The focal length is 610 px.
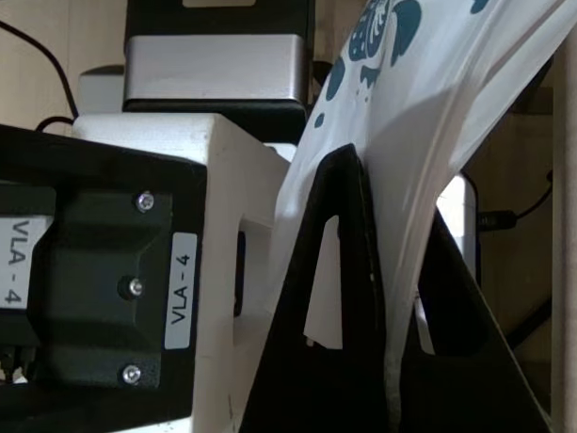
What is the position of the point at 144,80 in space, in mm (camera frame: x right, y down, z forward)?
(-113, -107, 476)

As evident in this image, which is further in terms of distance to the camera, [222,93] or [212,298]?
[222,93]

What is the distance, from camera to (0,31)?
128.7 cm

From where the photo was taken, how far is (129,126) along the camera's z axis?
0.24 metres

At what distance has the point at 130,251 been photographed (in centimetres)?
21.3

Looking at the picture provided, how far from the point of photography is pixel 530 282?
0.96 m

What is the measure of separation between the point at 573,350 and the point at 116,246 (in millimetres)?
223

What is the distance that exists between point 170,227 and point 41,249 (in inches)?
1.81

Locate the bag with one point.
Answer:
(461,6)

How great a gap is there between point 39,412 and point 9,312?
0.31 metres

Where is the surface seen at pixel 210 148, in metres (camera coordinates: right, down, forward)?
(-0.030, -0.026, 0.230)

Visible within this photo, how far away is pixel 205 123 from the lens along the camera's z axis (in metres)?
0.23

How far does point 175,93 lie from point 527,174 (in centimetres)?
72.7

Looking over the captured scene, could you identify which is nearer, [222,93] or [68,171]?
[68,171]

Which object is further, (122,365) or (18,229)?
(18,229)

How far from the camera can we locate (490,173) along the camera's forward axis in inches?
40.46

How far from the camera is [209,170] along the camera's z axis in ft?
0.75

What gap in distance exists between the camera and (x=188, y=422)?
22.0cm
